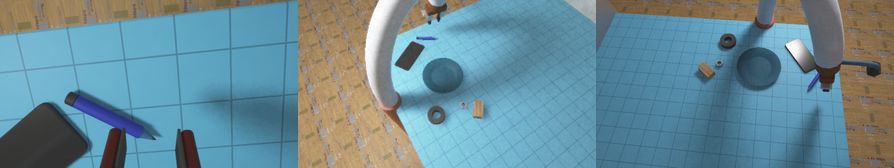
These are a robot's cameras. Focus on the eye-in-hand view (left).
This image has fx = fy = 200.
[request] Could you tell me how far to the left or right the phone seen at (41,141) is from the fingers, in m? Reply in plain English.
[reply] Compared with the fingertips, the phone seen at (41,141) sits off to the side by 0.126 m to the left.
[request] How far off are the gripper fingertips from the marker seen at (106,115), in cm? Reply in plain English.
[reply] The distance separating the marker seen at (106,115) from the fingertips is 8.6 cm.
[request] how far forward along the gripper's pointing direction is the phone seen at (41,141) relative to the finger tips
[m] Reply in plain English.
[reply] For the fingertips to be even with the phone seen at (41,141), the arm must advance 0.057 m.
